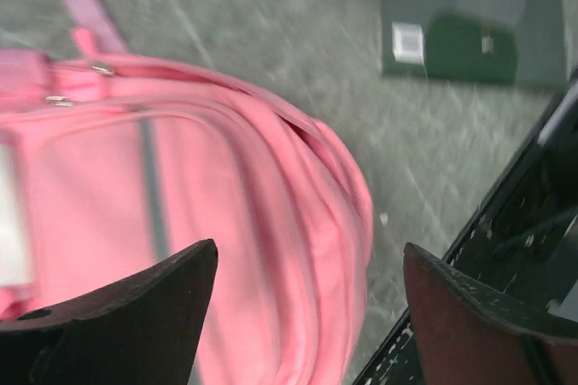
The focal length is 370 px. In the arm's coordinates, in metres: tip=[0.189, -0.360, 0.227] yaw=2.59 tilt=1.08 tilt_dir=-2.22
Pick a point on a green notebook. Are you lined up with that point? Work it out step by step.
Green notebook: pixel (462, 40)
Spot straight below the gripper: (287, 261)
Error right in the picture ≈ 0.186 m
Error up in the picture ≈ 0.239 m
Picture right, in the arm's axes = (cos(yaw), sin(yaw)) = (cos(2.59), sin(2.59)) = (-0.852, 0.524)
Picture up, in the arm's axes = (-sin(yaw), cos(yaw)) = (-0.524, -0.852)
Move = error right * picture right + error up * picture up = 0.186 * (-0.852, 0.524) + 0.239 * (-0.524, -0.852) = (-0.284, -0.106) m
Goal = tip + move = (0.189, -0.360) + (-0.284, -0.106) = (-0.095, -0.466) m
Length of the move = sqrt((-0.284)^2 + (-0.106)^2) = 0.303 m
Lined up (within 0.02 m)? 0.303 >= 0.02, so no
